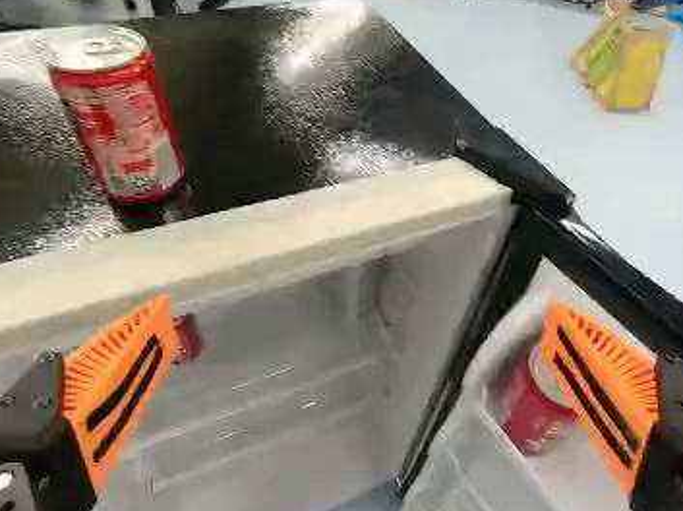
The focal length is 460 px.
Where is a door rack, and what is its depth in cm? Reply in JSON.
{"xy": [484, 498], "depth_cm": 45.4}
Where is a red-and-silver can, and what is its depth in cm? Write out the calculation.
Position in the image: (120, 113)
Edges: (85, 30), (161, 197)
Span in pixels = sqrt((161 - 85)**2 + (197 - 30)**2) = 183 px
Real span ~ 11.4 cm
Depth = focal length * real span / span in pixels = 460 * 11.4 / 183 = 28.7 cm
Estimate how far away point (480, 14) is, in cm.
260.3
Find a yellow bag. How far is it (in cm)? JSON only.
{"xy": [620, 59], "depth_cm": 189.5}
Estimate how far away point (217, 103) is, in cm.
41.3
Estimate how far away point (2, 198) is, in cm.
31.9
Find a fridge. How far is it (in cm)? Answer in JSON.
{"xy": [128, 240], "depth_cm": 29.8}
